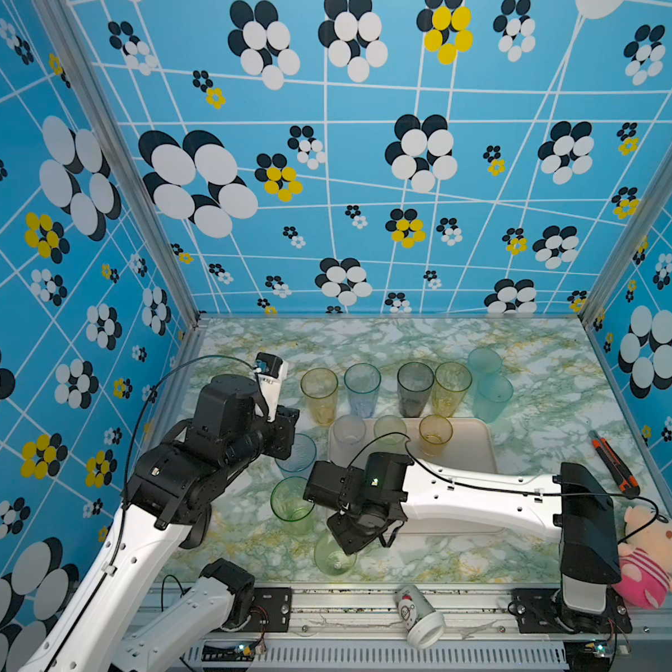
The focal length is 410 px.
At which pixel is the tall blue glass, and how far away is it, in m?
(362, 380), 0.984 m
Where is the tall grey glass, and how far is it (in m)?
(415, 381), 0.978 m
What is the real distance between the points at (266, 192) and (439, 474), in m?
0.779
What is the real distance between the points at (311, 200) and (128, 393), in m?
0.625
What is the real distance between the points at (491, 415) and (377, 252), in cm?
51.8
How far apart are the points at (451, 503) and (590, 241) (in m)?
0.894
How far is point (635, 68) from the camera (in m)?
0.781
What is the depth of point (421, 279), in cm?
117.3
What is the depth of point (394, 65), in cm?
78.2
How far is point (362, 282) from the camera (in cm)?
118.9
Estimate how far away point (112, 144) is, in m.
0.855
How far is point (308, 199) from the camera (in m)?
0.984
